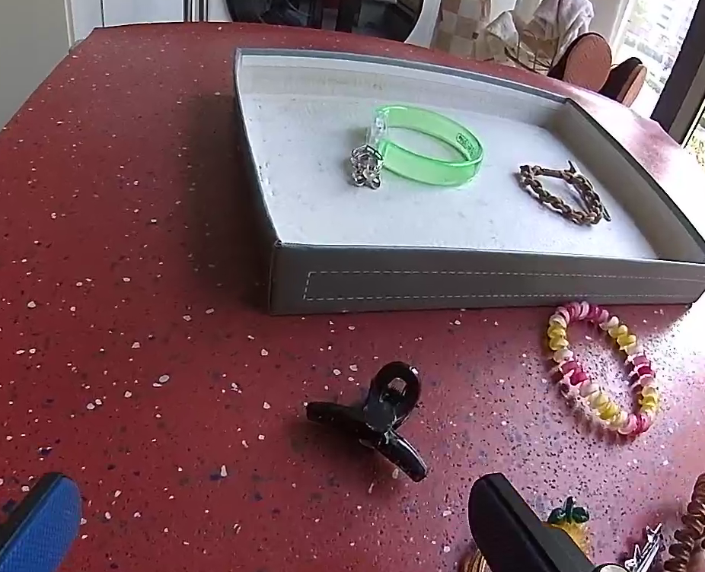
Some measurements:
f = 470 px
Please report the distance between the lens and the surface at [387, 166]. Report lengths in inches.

Roughly 10.2 in from the viewpoint.

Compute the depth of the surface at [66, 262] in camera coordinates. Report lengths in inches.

Roughly 7.1 in from the viewpoint.

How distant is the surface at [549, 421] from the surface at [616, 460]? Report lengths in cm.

3.8 cm or so.

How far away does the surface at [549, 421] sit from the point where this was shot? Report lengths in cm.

About 17.2 cm.

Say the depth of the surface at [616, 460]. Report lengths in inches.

Approximately 6.5 in.

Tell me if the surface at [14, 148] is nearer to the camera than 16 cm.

no

